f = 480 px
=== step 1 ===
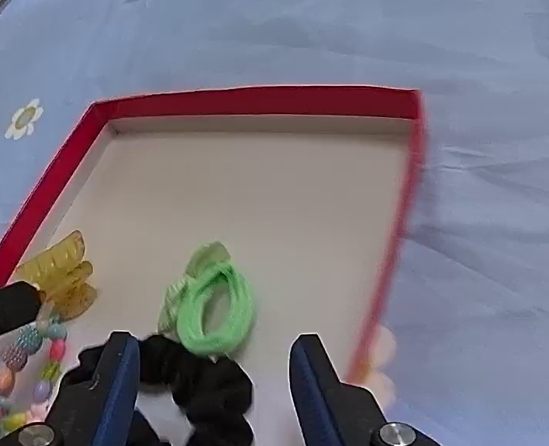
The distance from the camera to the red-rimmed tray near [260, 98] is 24 cm.
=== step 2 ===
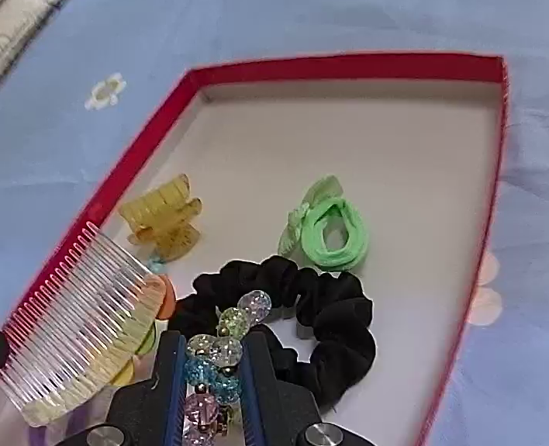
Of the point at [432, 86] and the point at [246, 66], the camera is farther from the point at [246, 66].
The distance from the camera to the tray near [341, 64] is 26 cm.
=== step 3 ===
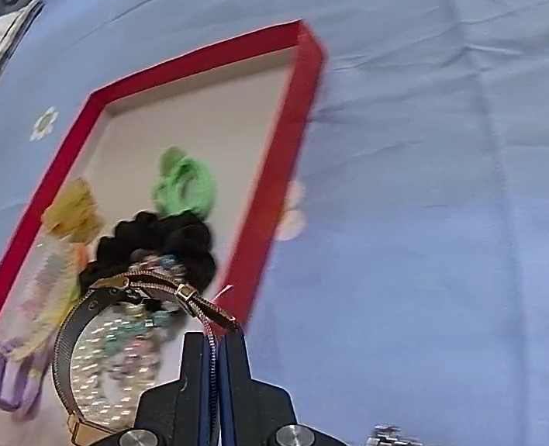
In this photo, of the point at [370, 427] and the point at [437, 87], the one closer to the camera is the point at [370, 427].
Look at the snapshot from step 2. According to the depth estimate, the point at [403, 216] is 21 cm from the camera.
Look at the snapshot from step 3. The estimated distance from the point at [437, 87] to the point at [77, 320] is 22 cm.
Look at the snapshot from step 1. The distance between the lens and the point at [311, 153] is 23 cm.
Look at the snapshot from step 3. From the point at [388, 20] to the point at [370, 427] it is 22 cm.
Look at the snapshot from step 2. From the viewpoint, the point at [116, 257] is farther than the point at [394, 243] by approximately 6 cm.
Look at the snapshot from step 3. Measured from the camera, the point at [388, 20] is 26 cm away.
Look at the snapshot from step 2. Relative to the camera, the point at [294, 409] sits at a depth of 9 cm.
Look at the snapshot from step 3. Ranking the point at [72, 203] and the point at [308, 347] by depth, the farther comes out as the point at [72, 203].
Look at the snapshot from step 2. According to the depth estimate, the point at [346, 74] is 27 cm from the camera.
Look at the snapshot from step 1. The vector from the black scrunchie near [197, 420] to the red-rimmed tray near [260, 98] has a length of 16 cm.
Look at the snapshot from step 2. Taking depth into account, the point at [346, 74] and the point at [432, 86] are 5 cm apart.
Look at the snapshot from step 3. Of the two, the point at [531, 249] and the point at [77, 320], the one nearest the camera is the point at [531, 249].
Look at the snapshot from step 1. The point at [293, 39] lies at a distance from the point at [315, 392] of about 24 cm.
